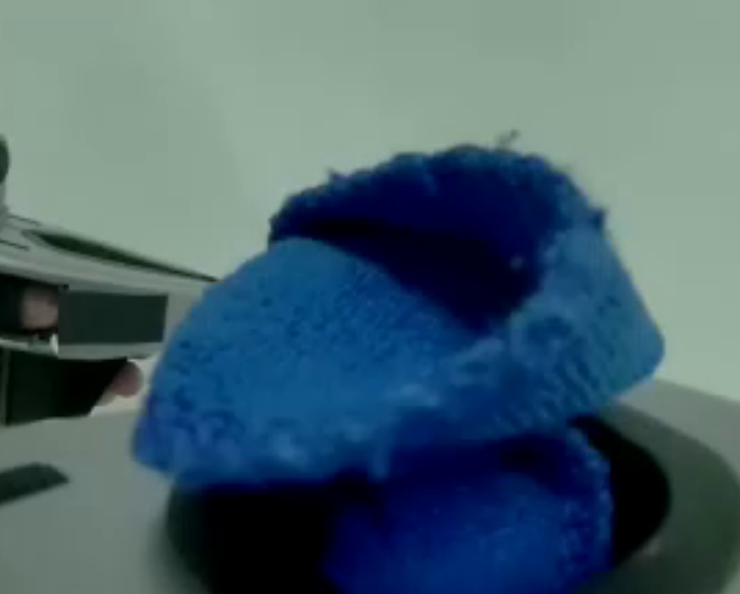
Between point (376, 100) and point (597, 92), the one lying at greater depth is point (376, 100).
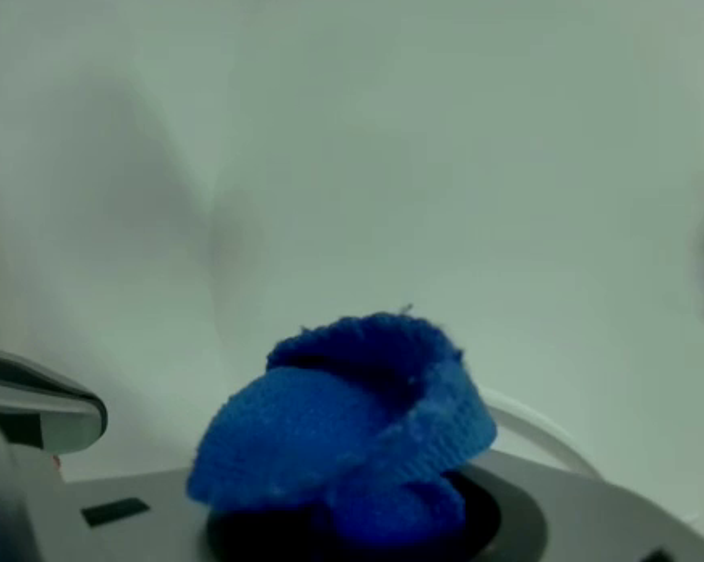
Between point (376, 150) and point (567, 153), the one lying at greater depth is point (376, 150).
